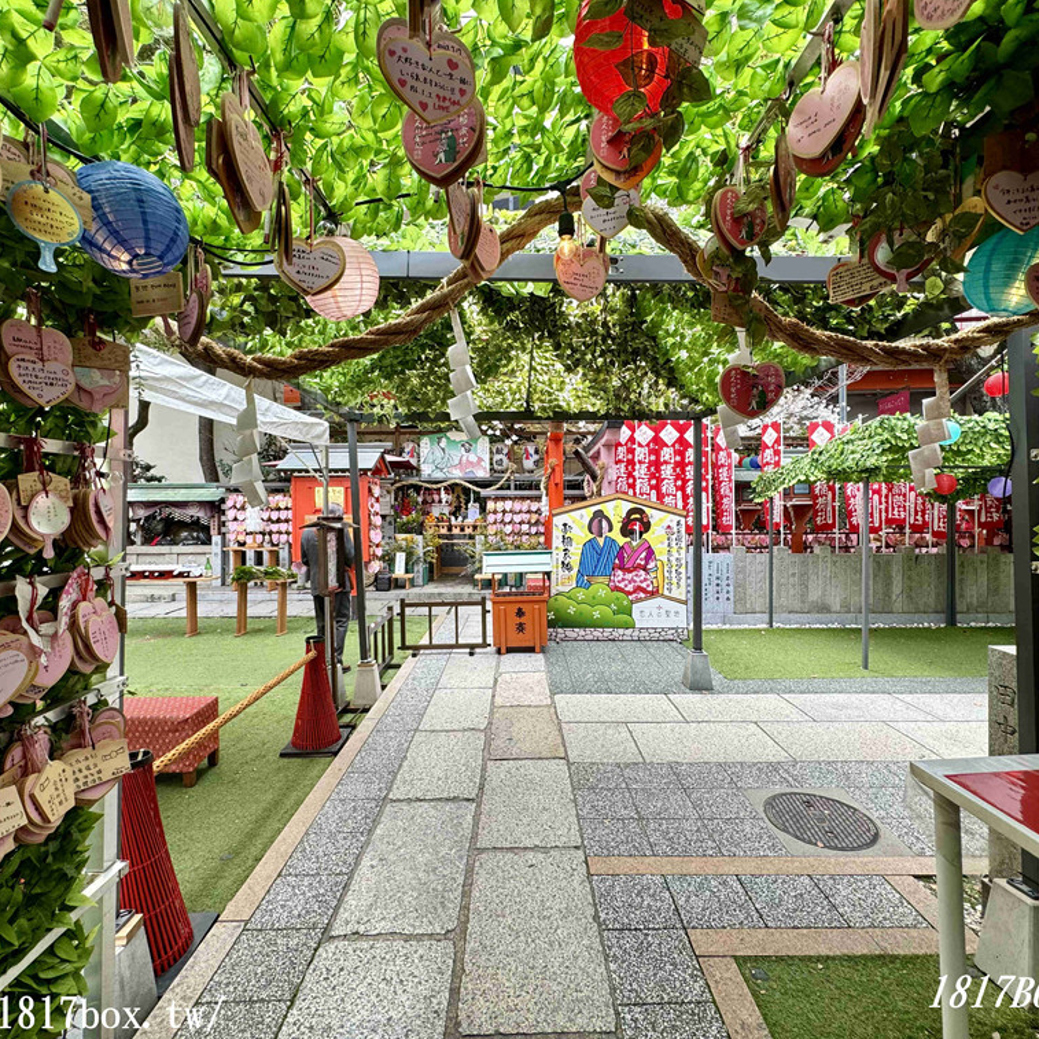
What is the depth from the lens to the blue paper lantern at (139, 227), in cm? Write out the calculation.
Edge pixels: (129, 163), (130, 279)
Real size across the line of sight ≈ 30.9 cm
Size in pixels = √((130 - 129)² + (279 - 163)²) = 116 px
Focal length ≈ 570 px
Depth = focal length · real size / size in pixels = 570 · 30.9 / 116 = 151.8 cm
